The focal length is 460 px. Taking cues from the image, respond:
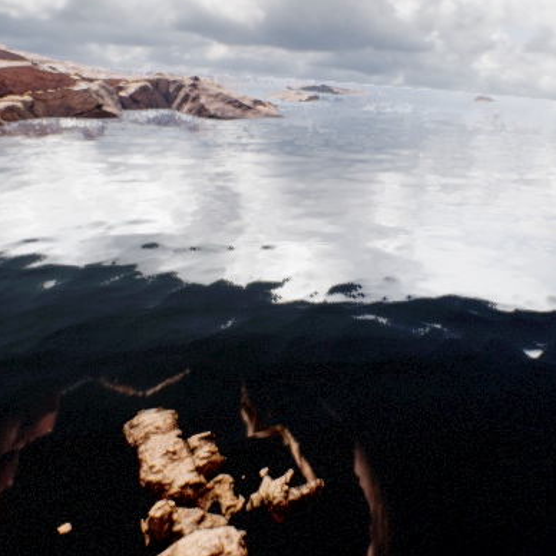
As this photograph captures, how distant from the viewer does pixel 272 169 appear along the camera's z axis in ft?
250

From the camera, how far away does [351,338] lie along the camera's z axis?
31.2 m

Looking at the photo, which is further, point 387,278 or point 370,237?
point 370,237

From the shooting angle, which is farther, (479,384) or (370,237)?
(370,237)

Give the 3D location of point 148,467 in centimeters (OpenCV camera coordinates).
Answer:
(-550, 803, 2061)

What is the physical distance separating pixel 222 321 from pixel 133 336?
5.86 m

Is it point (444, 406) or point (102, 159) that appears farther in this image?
point (102, 159)

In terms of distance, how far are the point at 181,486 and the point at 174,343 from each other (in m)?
11.3

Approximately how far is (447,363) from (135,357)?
19.3 m

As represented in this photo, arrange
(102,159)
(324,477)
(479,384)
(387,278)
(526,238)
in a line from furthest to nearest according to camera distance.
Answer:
(102,159) > (526,238) > (387,278) > (479,384) > (324,477)

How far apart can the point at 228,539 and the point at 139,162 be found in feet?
226

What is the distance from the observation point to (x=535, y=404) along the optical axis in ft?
85.7

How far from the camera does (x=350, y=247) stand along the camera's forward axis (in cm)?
4627

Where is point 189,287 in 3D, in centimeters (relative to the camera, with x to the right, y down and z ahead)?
(-694, 66, 3679)

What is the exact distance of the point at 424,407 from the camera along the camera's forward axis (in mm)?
25551

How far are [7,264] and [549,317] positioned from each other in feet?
143

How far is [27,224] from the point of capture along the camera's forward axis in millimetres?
47516

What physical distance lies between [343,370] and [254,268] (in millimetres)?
15179

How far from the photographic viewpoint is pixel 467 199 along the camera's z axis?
214 feet

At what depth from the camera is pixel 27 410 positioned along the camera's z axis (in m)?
24.2

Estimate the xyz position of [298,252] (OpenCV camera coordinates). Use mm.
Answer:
(2039, -2492, 44227)

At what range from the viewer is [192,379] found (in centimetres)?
2688

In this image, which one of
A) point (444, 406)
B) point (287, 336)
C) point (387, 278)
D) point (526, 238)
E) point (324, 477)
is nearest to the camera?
point (324, 477)
